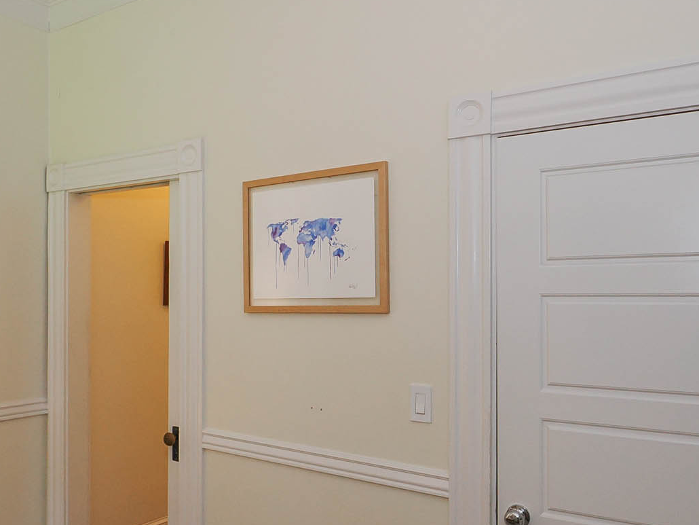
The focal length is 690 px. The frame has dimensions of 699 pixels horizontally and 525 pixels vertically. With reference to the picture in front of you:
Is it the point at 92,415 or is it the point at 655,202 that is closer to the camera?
the point at 655,202

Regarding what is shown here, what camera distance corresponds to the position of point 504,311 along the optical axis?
2.10 meters

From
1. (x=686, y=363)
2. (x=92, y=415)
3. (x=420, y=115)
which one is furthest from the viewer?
(x=92, y=415)

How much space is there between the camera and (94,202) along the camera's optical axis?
346 cm

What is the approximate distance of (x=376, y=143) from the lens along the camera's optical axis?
92.7 inches

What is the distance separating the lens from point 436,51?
226cm

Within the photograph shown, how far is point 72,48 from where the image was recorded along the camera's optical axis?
3.24 meters

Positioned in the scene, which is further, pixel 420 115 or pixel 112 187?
pixel 112 187

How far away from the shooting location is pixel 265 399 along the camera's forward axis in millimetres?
2573

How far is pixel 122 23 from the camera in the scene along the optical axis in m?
3.04

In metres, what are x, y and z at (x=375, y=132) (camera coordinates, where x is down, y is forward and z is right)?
(-0.43, 2.36, 0.07)

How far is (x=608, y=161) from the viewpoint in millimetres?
1994

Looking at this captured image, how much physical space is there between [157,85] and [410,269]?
4.71 ft

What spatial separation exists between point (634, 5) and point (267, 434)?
1795 mm

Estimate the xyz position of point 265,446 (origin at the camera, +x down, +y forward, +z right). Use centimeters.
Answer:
(69, 255, -32)

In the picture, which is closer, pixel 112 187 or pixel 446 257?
pixel 446 257

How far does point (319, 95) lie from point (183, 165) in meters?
0.68

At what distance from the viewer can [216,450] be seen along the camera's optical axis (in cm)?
270

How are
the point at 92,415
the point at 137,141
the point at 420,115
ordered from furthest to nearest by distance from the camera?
the point at 92,415 → the point at 137,141 → the point at 420,115

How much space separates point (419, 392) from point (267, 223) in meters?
0.85

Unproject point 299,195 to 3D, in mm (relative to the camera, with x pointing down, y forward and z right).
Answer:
(-241, 2507, -191)

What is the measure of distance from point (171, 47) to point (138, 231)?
4.29ft

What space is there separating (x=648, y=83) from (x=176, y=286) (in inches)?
73.1
